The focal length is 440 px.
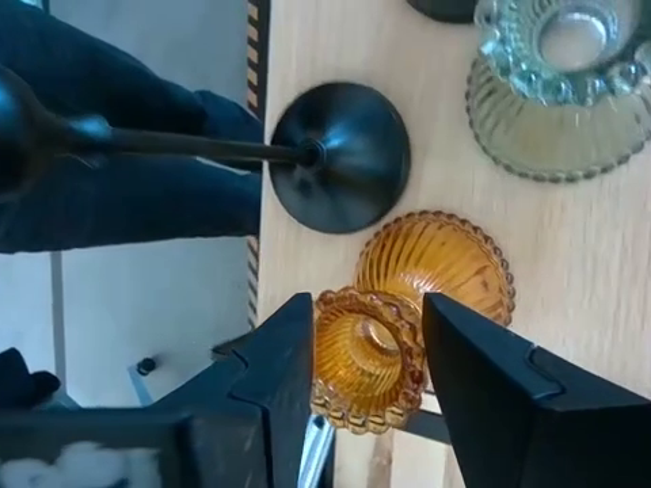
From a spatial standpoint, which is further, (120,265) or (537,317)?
(120,265)

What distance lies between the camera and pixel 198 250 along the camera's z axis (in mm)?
1557

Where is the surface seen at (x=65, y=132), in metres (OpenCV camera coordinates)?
(-0.051, -0.022, 0.086)

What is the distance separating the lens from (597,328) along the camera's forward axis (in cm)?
16.1

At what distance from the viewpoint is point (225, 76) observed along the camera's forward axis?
1398mm

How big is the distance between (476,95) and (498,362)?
0.427ft

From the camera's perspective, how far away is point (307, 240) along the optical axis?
209 millimetres

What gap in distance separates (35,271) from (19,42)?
179.4 cm

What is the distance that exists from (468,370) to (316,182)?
0.12m

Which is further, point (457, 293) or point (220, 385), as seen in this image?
point (457, 293)

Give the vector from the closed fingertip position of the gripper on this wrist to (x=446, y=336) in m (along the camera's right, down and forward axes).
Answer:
(0.012, 0.001, -0.021)

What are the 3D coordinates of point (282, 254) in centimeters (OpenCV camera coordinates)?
(-2.1, 0.5, 21.6)

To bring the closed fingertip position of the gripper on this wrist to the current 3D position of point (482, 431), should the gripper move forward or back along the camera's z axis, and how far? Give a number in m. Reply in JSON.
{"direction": "back", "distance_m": 0.034}

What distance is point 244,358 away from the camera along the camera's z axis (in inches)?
2.80

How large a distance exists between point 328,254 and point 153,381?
175.2 cm

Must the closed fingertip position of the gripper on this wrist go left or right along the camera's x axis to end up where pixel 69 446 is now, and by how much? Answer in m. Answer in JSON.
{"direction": "left", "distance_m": 0.032}

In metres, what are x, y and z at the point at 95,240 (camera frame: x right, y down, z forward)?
(-0.335, -0.005, 0.643)

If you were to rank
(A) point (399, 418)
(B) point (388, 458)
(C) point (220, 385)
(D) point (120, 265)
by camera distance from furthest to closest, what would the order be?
(D) point (120, 265) → (B) point (388, 458) → (A) point (399, 418) → (C) point (220, 385)

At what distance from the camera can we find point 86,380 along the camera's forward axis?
1922 millimetres

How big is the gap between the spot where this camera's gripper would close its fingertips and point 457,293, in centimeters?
5.8

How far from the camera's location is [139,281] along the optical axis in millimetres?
1704

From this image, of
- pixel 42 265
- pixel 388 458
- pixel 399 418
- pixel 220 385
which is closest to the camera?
pixel 220 385

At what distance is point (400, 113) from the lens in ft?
0.60

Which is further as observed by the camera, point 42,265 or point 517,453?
point 42,265

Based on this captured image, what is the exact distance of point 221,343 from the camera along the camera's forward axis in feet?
5.11

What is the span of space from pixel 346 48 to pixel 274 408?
170mm

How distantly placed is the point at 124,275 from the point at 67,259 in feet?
1.13
